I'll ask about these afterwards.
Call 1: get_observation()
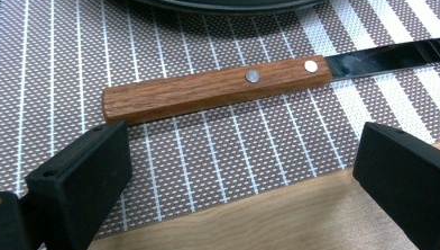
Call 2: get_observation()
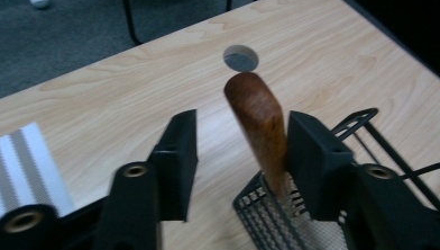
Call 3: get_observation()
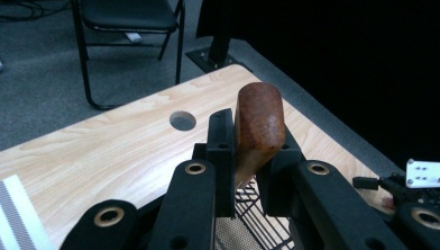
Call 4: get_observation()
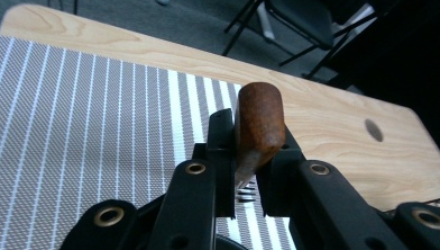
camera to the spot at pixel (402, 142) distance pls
19.3in
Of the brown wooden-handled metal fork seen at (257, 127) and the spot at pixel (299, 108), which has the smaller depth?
The brown wooden-handled metal fork seen at (257, 127)
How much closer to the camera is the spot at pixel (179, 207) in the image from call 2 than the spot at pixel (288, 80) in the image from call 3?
63.9in
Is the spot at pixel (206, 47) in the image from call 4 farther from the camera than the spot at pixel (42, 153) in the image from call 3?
Yes
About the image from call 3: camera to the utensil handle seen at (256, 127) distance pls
2.8in
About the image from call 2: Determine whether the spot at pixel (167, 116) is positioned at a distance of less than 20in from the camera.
Yes
